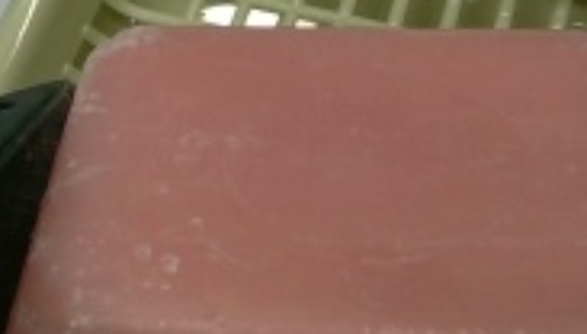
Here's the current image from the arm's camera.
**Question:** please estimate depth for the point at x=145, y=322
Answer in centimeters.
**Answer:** Around 6.3 cm.

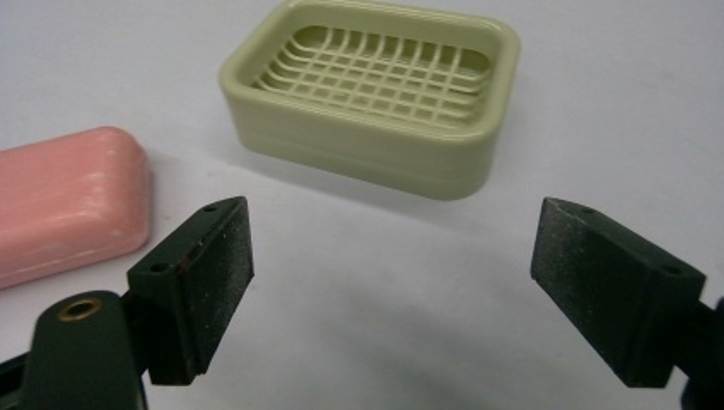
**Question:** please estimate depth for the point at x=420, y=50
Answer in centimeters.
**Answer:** Around 18.4 cm.

